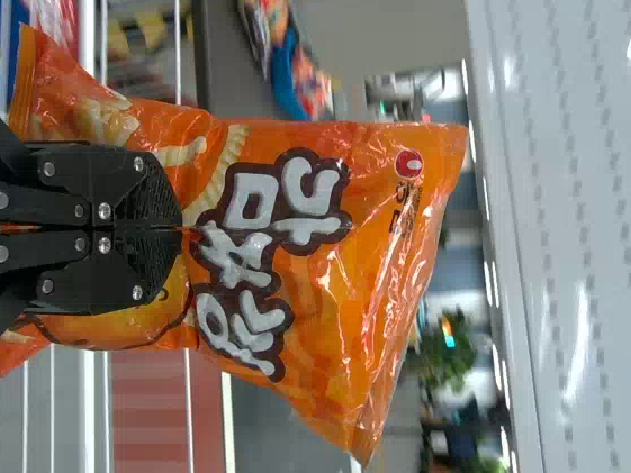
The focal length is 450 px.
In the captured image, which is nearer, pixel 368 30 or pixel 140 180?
pixel 140 180

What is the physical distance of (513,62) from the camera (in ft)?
0.981

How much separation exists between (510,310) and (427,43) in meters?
1.815

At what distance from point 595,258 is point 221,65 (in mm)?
1014

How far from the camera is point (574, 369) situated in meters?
0.297

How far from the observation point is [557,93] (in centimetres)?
29.1

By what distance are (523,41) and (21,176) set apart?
0.311 metres

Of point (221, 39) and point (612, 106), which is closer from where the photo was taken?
point (612, 106)

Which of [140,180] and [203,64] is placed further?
[203,64]

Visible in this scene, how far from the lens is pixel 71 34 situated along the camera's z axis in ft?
1.361

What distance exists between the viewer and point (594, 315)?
29.4 cm

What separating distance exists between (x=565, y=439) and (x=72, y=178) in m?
0.333

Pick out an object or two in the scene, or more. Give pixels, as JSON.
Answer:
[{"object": "orange bag", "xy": [336, 284]}]

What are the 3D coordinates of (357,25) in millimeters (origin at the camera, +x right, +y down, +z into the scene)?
(163, -835, 1714)

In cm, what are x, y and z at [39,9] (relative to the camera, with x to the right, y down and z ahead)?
(-24.4, -20.2, 39.2)

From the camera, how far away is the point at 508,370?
0.294 meters

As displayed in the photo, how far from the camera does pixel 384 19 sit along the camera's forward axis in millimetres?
1687

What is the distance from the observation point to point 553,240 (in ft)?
0.976
